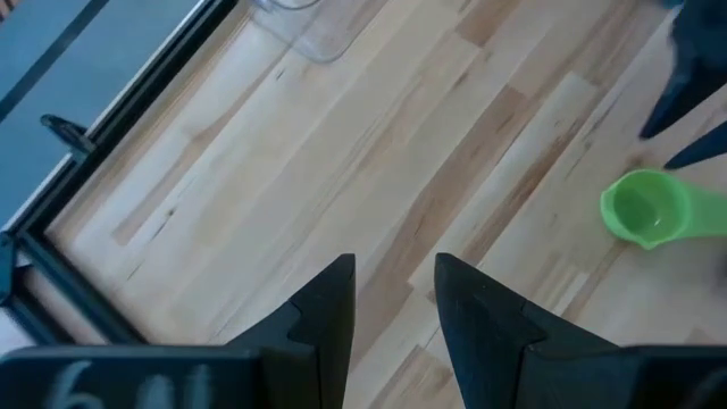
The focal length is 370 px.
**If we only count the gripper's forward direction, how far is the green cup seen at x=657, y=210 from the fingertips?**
~22.8 cm

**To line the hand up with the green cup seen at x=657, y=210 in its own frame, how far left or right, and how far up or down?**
Right: 26.5 cm and down: 6.5 cm

